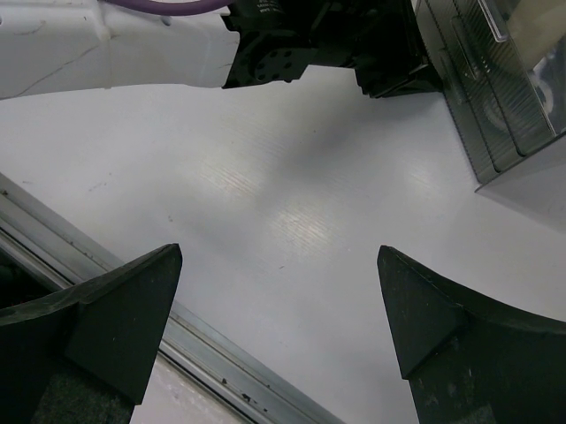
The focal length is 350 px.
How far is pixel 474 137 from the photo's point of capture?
1.209 ft

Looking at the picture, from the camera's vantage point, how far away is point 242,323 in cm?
42.1

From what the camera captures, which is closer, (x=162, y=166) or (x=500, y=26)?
(x=500, y=26)

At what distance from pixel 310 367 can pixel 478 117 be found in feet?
1.073

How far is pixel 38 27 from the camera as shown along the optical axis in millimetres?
174

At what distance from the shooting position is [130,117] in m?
0.502

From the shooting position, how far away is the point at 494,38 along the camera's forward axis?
0.923ft

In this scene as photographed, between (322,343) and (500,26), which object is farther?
(322,343)

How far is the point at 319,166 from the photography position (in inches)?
17.40

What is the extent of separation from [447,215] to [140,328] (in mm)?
376

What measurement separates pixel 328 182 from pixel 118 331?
35.8cm

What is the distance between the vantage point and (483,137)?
13.82 inches

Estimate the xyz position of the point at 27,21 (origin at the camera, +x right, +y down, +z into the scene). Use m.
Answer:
(-0.131, -0.094, 0.171)

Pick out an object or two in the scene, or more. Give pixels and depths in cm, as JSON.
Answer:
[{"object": "metal rail", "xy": [221, 353], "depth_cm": 42.4}, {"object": "box", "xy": [495, 97], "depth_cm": 31.0}]

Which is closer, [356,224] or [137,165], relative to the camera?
[356,224]

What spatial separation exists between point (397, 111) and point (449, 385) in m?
0.405

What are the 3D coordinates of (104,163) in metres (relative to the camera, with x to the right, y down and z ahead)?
(-0.267, -0.066, 0.494)

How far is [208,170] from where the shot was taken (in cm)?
46.6
